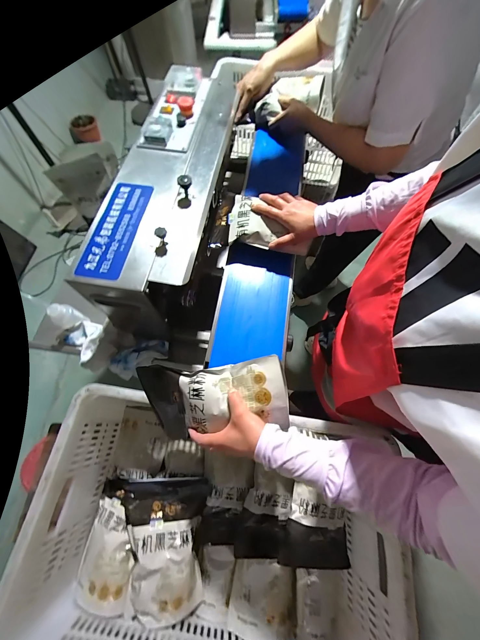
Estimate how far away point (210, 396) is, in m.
0.370
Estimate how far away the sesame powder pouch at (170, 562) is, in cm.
51.9
